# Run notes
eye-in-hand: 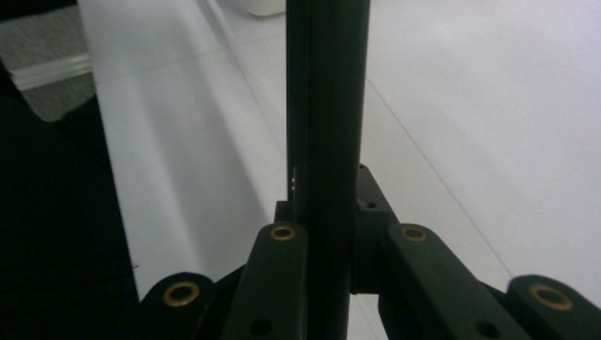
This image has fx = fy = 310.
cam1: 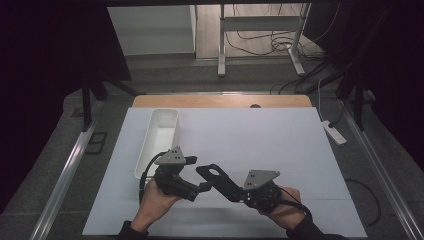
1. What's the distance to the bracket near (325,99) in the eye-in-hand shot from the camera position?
6.8 cm.
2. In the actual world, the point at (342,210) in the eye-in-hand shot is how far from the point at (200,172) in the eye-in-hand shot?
15.5 cm.
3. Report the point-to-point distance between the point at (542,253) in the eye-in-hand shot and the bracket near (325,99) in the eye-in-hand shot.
20.5 cm.
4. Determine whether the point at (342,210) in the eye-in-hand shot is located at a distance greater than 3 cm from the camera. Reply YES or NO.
YES.
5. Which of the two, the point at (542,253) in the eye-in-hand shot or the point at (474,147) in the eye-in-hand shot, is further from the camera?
The point at (474,147) in the eye-in-hand shot.
